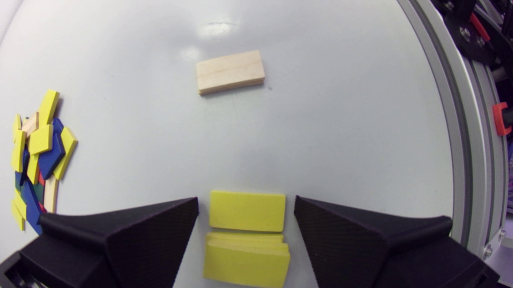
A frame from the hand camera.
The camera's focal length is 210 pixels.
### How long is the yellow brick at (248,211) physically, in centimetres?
~4.4 centimeters.

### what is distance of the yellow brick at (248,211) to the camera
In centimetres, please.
~11.6 centimeters.

